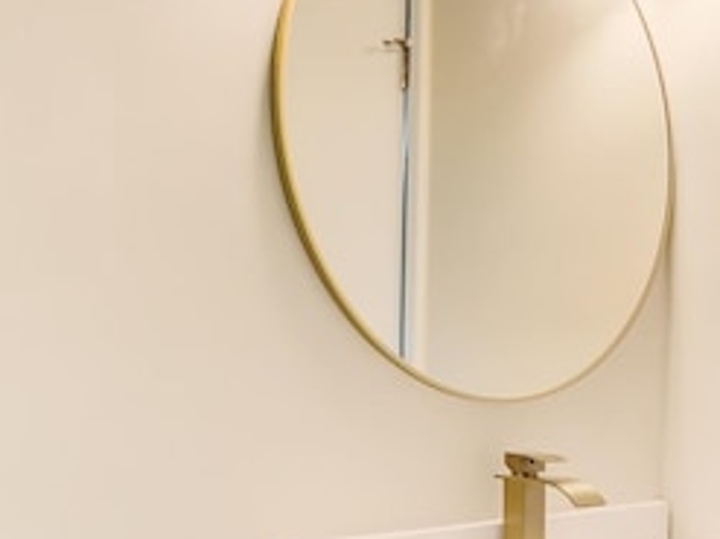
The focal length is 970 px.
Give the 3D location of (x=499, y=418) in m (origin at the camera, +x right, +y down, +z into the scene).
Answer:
(0.20, 0.22, 1.37)

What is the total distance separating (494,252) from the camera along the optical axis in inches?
54.8

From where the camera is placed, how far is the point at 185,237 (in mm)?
1117

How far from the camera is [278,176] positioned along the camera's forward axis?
1.20 metres

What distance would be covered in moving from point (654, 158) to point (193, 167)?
81cm

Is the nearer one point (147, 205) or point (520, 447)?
point (147, 205)

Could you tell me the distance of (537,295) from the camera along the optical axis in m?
1.43

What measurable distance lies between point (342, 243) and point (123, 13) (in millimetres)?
364

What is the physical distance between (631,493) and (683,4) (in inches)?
31.1

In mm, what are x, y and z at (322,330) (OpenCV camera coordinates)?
(-48, 80, 1213)

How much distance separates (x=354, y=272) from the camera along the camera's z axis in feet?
4.06

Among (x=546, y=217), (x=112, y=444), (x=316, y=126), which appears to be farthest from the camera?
(x=546, y=217)

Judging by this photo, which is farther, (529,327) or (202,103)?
(529,327)

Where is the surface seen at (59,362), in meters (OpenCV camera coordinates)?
(-0.32, 0.10, 1.01)

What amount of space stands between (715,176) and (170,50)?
89 cm

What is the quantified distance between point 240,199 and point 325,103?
17 cm

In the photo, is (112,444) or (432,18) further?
(432,18)

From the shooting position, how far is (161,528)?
1.06m

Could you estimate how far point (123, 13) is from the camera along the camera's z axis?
111 centimetres

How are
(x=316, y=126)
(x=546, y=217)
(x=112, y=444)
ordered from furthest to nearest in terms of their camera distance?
1. (x=546, y=217)
2. (x=316, y=126)
3. (x=112, y=444)

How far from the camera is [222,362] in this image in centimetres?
112

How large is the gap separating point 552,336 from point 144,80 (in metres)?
0.69

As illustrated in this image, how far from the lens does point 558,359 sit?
1438 millimetres
